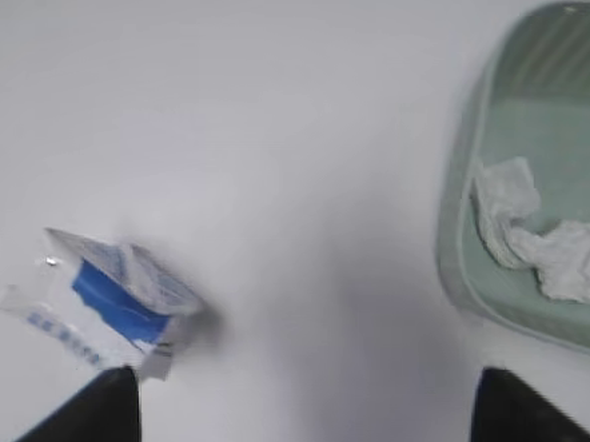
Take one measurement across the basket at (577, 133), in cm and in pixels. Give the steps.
Actual size ≈ 16.8 cm
Edges: (577, 3), (577, 347)
Size in pixels = 347 − 3 = 344 px
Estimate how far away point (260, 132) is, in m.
0.360
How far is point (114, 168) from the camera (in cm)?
35.8
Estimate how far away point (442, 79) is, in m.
0.364
